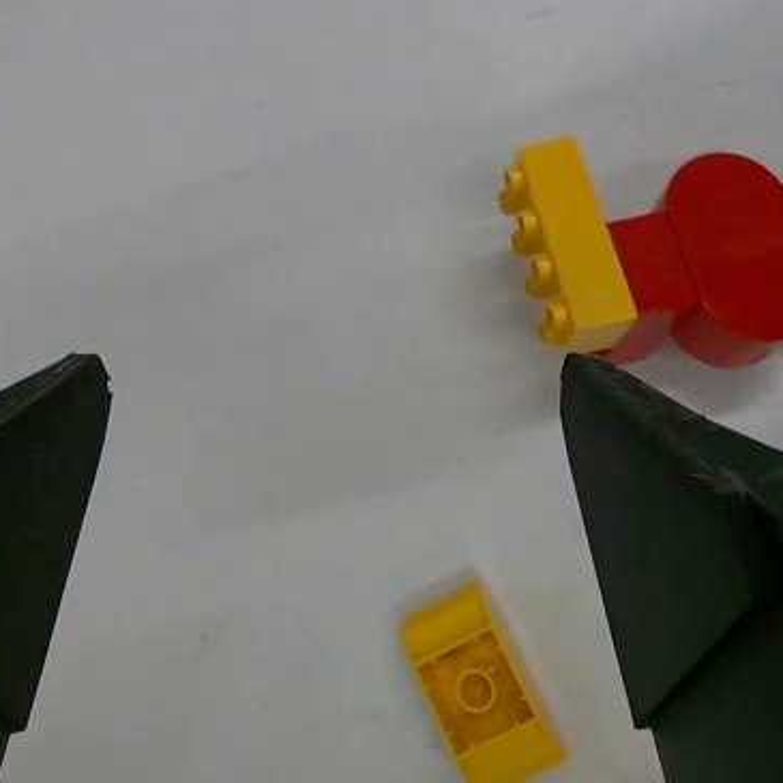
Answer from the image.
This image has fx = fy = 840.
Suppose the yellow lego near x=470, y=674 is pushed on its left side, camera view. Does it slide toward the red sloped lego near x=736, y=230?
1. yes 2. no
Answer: 1.
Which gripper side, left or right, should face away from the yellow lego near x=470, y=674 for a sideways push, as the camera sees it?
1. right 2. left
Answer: 2.
